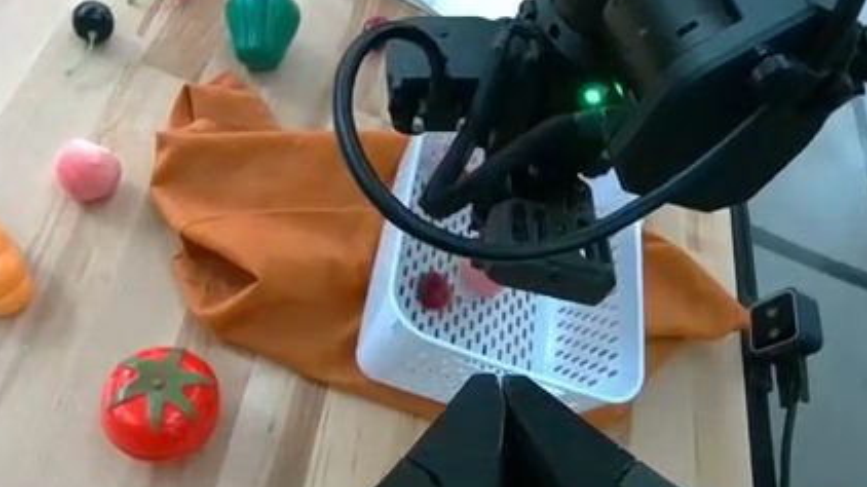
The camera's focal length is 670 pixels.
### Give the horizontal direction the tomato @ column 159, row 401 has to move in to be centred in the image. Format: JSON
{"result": "right"}

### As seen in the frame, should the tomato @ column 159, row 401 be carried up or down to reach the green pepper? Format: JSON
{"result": "up"}

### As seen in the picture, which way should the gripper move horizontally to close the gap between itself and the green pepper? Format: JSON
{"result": "left"}

